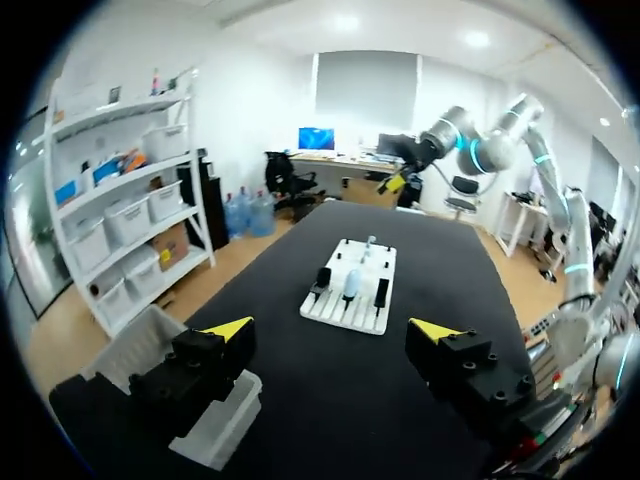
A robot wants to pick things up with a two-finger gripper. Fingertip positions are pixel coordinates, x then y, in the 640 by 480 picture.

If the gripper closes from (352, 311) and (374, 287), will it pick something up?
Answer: No

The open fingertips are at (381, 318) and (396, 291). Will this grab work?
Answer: No

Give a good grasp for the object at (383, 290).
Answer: [[369, 299], [390, 302]]

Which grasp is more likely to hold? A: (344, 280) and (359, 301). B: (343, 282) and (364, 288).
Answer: B

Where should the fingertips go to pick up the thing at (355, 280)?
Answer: [[339, 287], [362, 293]]

